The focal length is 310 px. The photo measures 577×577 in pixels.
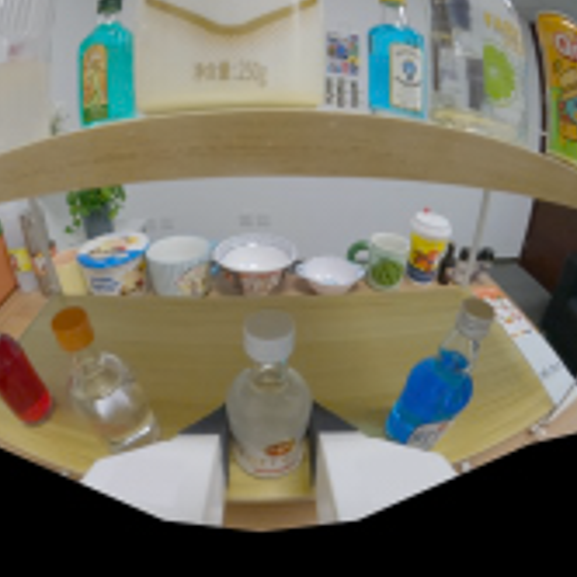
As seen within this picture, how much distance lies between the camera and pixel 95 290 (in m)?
0.476

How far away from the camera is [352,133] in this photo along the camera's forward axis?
43 millimetres

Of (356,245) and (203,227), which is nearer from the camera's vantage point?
(356,245)

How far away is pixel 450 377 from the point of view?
0.129m

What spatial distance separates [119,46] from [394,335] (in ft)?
0.985

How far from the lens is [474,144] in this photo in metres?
0.045

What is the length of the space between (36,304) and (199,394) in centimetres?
56.7

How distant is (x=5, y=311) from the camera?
44.9 centimetres

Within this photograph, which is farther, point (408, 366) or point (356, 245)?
point (356, 245)

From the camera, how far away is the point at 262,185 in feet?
6.026

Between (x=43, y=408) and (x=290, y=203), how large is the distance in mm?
1890

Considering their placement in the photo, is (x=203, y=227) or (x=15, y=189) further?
(x=203, y=227)

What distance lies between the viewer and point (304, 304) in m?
0.287

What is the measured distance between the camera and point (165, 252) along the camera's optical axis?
51.7 centimetres

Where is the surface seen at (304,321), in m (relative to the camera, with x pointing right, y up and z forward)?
(0.014, -0.029, 0.265)

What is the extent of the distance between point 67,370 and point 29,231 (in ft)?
1.512

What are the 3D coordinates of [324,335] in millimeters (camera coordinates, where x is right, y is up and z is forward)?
(31, -39, 250)

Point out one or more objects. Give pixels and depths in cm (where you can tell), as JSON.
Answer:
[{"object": "clear green-labelled bottle", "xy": [481, 43]}, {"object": "red bottle", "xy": [12, 373]}, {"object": "teal bottle", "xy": [106, 64], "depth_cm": 11.8}, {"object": "orange-and-white label", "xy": [276, 453], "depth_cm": 12.2}, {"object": "orange cap", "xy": [71, 328], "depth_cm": 9.9}, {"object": "blue bottle", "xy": [394, 57], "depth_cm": 12.7}]
